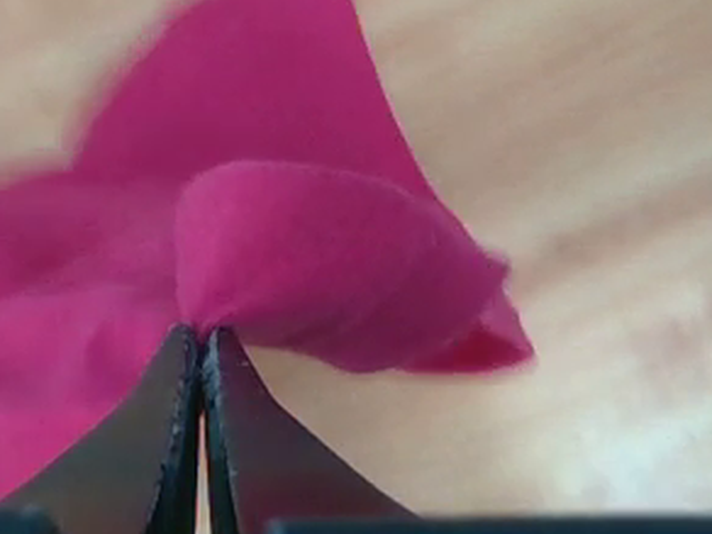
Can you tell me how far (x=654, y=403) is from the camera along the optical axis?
43.6 cm

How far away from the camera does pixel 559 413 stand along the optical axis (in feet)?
1.446

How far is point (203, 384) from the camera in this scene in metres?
0.120

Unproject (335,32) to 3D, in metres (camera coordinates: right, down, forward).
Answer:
(-0.011, -0.118, 0.477)

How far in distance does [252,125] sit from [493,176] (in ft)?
0.393

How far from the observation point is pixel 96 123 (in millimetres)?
491

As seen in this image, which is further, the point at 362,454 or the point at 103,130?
the point at 103,130

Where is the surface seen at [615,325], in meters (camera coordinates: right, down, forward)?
(0.113, 0.025, 0.442)

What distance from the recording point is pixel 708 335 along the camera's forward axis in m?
0.436

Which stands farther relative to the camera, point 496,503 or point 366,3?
point 366,3

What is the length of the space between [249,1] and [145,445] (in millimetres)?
423

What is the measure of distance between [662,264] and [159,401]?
369 millimetres

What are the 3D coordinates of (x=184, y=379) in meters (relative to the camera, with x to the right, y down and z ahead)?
(-0.022, 0.014, 0.119)

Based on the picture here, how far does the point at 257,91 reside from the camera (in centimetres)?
47.6

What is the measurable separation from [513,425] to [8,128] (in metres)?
0.305

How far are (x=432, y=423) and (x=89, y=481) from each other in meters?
0.371

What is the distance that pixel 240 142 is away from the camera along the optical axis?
18.50 inches

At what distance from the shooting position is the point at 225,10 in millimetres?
487

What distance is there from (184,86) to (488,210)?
16.7 cm

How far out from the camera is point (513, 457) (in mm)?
441
